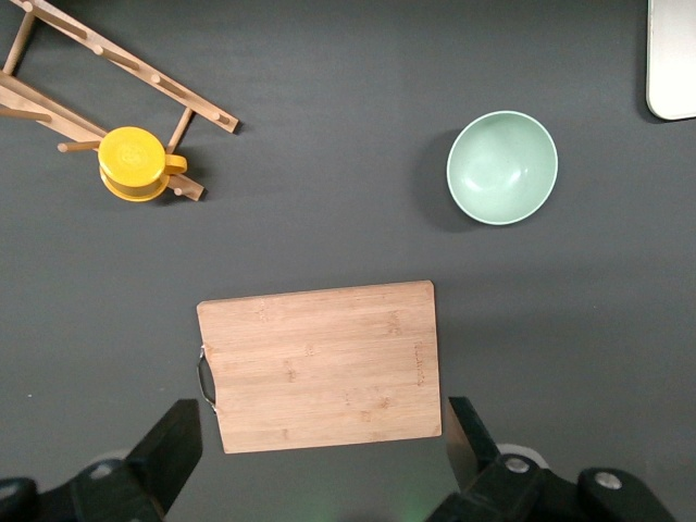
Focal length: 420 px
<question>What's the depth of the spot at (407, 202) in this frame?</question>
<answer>about 57.0 cm</answer>
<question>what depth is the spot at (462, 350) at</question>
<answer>about 61.4 cm</answer>
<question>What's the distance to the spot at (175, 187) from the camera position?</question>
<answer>about 52.7 cm</answer>
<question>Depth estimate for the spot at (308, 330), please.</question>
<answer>about 59.4 cm</answer>
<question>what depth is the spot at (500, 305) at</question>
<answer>about 60.0 cm</answer>
